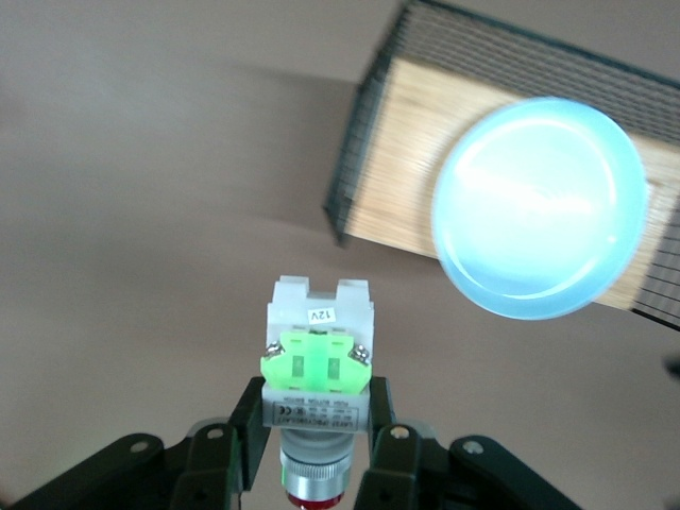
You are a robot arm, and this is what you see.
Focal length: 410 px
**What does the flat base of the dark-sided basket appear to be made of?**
It appears to be made of wood.

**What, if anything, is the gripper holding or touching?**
The gripper is holding a push-button component between its two black fingers.

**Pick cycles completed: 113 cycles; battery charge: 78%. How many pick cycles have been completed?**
A total of 113 pick cycles have been completed.

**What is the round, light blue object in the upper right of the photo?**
A bowl or plate

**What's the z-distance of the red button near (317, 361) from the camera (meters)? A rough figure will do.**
0.14m

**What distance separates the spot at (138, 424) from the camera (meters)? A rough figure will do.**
0.55m

